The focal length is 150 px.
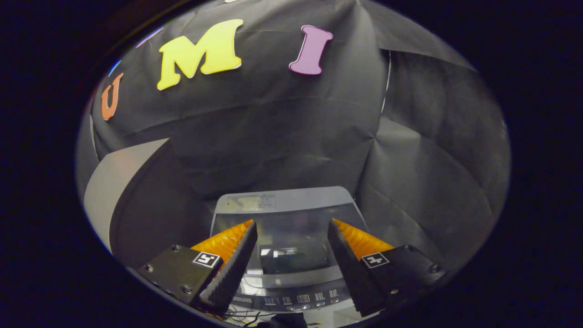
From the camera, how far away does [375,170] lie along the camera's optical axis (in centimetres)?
60.7

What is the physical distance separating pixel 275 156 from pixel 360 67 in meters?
0.652

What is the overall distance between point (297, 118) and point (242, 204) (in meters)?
0.501

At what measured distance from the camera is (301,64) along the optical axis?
1.460 ft

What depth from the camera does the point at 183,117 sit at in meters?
0.448

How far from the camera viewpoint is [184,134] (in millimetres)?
505

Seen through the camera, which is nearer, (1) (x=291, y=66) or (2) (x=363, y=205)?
(1) (x=291, y=66)

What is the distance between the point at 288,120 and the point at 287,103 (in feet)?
0.310

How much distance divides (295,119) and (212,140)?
1.301ft

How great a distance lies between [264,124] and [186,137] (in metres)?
0.382

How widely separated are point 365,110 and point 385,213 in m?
0.549

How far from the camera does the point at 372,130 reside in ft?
1.875

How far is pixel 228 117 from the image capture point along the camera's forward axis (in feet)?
1.749

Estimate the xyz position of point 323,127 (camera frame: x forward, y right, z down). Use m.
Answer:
(0.684, 0.136, -0.218)

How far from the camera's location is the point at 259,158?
74.0 centimetres

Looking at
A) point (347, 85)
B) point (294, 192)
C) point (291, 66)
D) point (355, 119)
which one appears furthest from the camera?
point (355, 119)

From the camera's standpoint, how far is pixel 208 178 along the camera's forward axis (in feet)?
2.397

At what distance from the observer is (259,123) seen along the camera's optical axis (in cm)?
60.1

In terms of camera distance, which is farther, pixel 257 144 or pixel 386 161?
pixel 257 144

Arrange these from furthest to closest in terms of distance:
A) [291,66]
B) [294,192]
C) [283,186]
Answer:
1. [283,186]
2. [291,66]
3. [294,192]

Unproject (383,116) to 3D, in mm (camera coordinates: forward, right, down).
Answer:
(528, 387, -253)

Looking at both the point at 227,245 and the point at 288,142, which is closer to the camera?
the point at 227,245

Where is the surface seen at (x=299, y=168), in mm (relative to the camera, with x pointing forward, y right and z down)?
(852, 19, 13)
